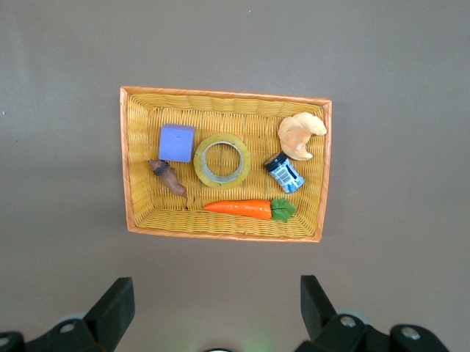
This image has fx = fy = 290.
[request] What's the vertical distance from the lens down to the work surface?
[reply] 590 millimeters.
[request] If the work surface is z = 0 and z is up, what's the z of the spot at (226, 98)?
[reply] 53 millimeters.
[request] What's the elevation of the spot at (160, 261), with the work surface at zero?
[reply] 0 millimeters.
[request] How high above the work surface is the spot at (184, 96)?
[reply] 57 millimeters.
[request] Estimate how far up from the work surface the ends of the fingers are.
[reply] 439 millimeters.
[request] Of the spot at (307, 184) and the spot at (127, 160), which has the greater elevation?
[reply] The spot at (127, 160).
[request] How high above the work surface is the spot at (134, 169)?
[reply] 41 millimeters.
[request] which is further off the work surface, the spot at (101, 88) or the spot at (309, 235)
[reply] The spot at (309, 235).
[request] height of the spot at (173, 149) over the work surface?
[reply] 62 millimeters.
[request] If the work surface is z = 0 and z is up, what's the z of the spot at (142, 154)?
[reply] 20 millimeters.
